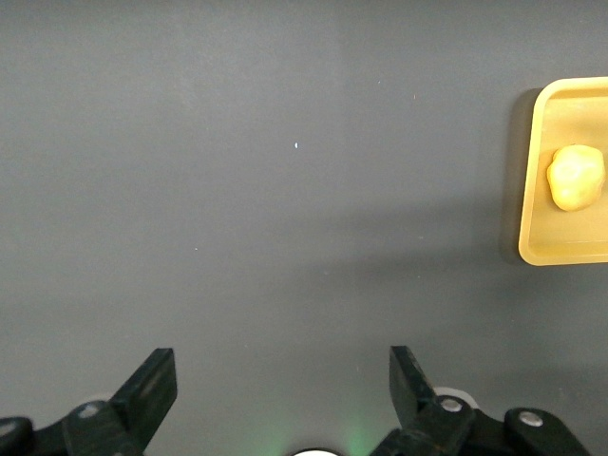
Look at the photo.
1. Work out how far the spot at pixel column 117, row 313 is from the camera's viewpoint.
0.592 meters
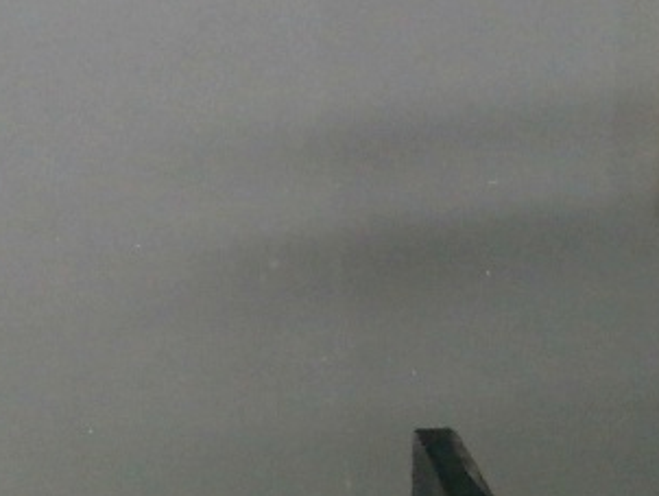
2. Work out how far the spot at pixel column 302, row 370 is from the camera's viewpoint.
0.614 meters
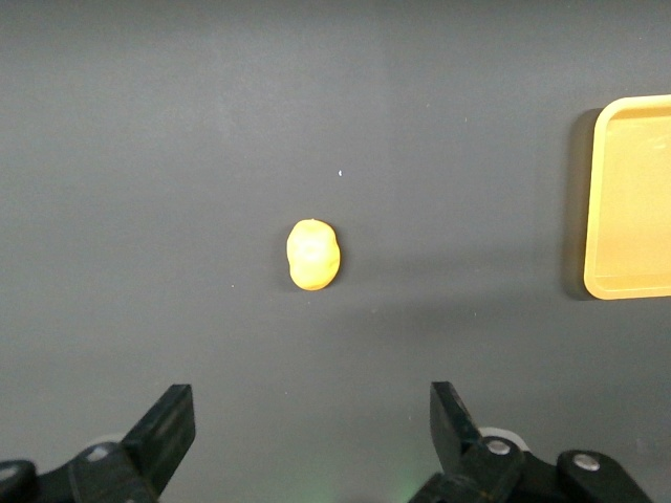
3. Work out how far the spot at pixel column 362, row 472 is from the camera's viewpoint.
0.645 meters
